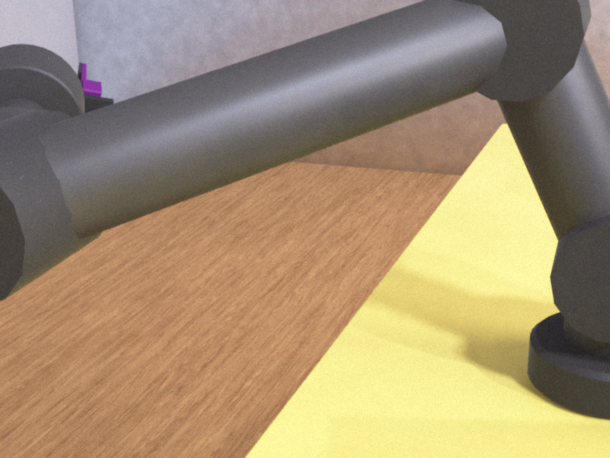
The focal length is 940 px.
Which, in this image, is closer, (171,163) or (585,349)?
(171,163)

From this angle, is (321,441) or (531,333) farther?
(531,333)

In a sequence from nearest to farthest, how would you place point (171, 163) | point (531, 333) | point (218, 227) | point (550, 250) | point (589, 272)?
point (171, 163), point (589, 272), point (531, 333), point (550, 250), point (218, 227)

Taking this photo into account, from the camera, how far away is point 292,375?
8.000 feet

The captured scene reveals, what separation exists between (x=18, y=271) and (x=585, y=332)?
0.371m

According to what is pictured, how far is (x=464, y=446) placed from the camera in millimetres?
614

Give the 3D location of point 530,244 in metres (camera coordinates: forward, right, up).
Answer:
(0.951, 0.228, -0.016)

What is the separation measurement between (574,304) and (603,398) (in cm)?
6.7

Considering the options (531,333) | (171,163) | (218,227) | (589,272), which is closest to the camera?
(171,163)

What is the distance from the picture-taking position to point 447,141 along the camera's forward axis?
4.033 m

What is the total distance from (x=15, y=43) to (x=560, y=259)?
378.3 cm

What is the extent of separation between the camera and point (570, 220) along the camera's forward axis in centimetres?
62.7

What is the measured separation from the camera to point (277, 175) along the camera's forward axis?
13.465ft

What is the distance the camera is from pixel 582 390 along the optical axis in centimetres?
63.8

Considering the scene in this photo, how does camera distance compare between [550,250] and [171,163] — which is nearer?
[171,163]

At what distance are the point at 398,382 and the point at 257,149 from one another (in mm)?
240

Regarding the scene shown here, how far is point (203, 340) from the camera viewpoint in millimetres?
2635

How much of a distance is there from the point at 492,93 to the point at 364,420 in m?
0.237

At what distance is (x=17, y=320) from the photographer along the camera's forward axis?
2772 millimetres

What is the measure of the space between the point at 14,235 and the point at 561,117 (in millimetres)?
347

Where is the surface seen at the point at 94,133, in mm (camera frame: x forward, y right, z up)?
(513, -115, 52)

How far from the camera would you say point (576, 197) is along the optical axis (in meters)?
0.618

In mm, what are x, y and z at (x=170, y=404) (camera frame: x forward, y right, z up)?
(2312, -332, -431)
